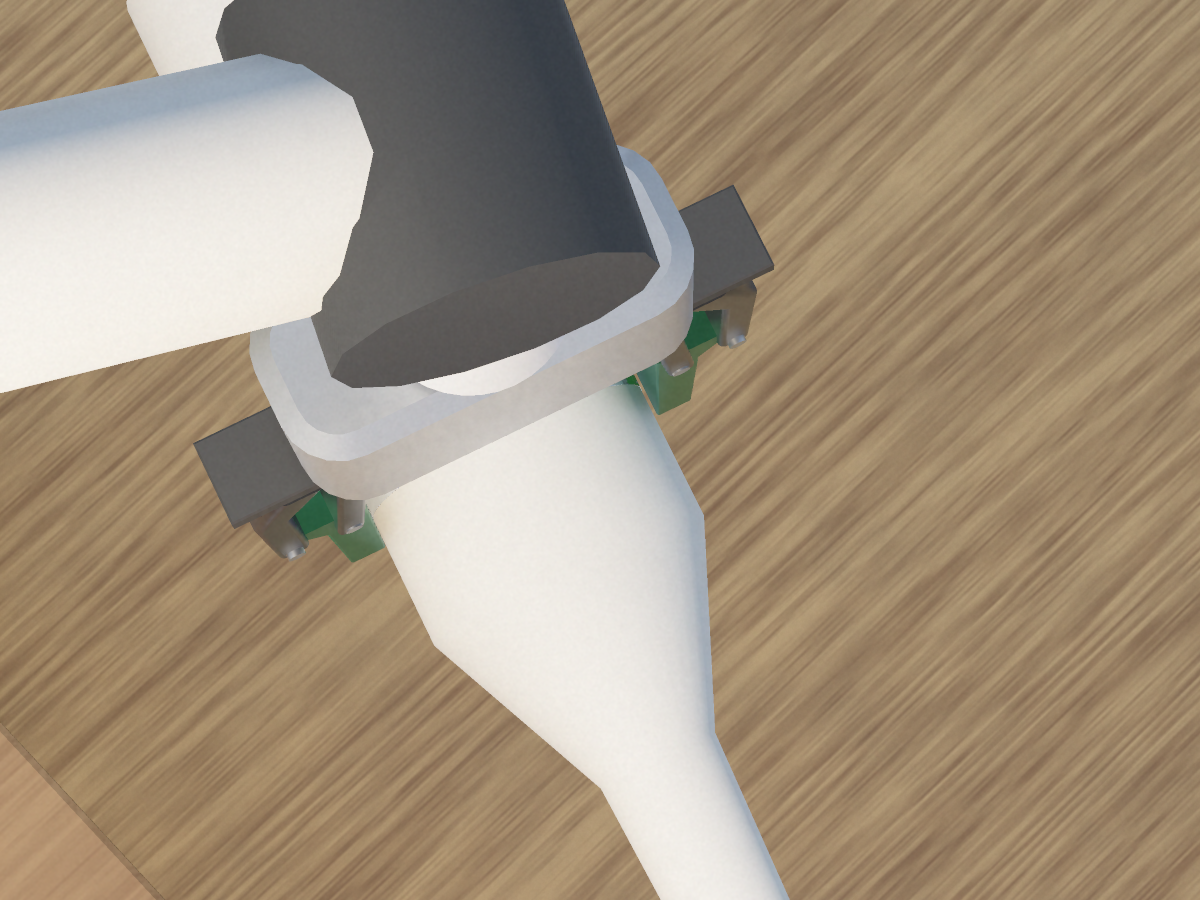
Depth comparison between the surface at (475,104) and the surface at (694,289): which is farther?
a: the surface at (694,289)
b: the surface at (475,104)
a
Compute the depth of the surface at (1007,678) in camera coordinates.
a: 80 inches
b: 47 inches
a
Which one is closer up, the surface at (221,695) or the surface at (280,39)?
a: the surface at (221,695)
b: the surface at (280,39)
b
Verify: the surface at (322,423) has smaller depth from the camera than the surface at (645,2).
a: No
b: Yes
b
What is the Euclidean distance between the surface at (221,695) and the surface at (645,2)?
a: 17 inches
b: 10 inches
a
